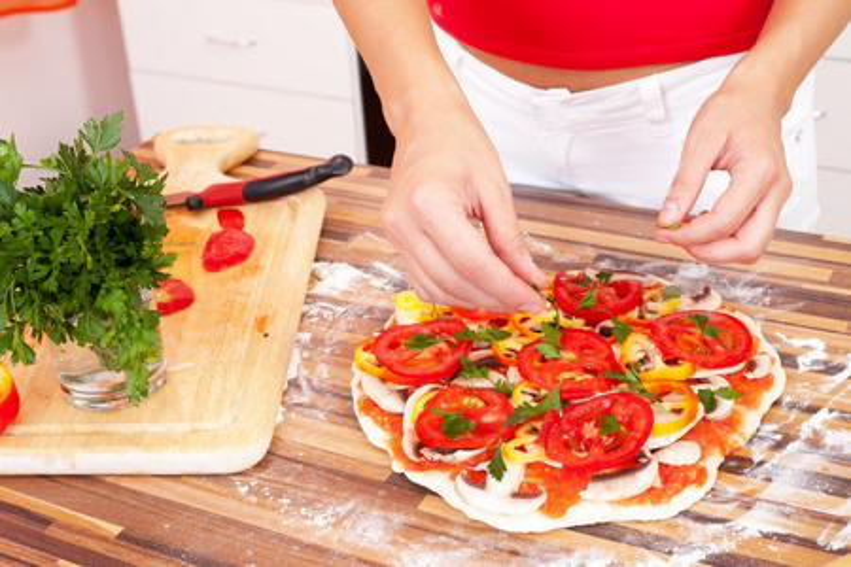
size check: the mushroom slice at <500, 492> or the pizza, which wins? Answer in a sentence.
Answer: The larger object between the mushroom slice at <500, 492> and the pizza turns out to be the pizza.
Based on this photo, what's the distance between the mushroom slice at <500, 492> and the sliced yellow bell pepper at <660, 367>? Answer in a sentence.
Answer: In the real scene, the mushroom slice at <500, 492> and the sliced yellow bell pepper at <660, 367> are separated by 14.8 centimeters, point to point.
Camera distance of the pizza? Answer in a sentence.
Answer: From where the picture was taken, the pizza is about 98.4 centimeters away.
